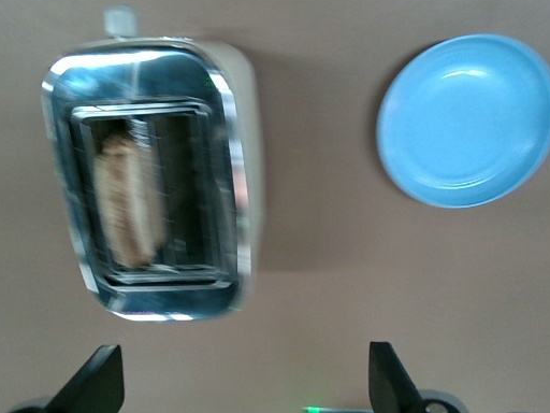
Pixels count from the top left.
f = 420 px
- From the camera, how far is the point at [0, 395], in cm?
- 68.2 cm
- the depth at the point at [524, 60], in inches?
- 17.5 in
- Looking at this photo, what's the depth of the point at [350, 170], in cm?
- 51.7 cm
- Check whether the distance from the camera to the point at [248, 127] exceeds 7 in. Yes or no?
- yes
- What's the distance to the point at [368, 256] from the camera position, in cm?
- 56.1 cm
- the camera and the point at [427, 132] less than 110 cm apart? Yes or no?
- yes
